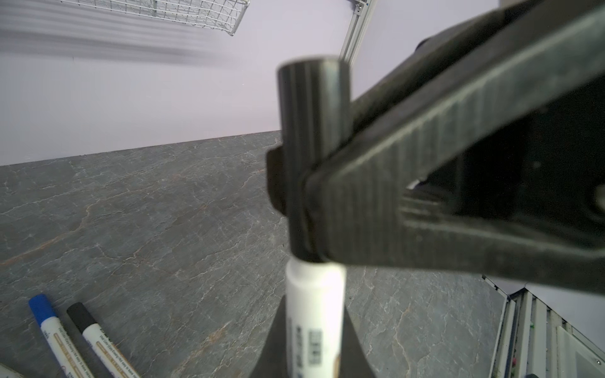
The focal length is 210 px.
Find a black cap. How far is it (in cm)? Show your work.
Location: (83, 319)
Edges: (72, 304), (88, 326)
Span in pixels = √((88 − 72)² + (326 − 304)²) = 27 px
Actual span ≈ 3.2 cm
Distance = focal length × actual span ÷ span in pixels = 210 × 3.2 ÷ 27 = 24.9 cm
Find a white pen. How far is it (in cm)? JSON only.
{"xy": [64, 352], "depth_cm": 21.9}
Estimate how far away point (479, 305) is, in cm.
43.6
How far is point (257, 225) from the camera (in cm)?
41.3
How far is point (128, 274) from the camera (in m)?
0.29
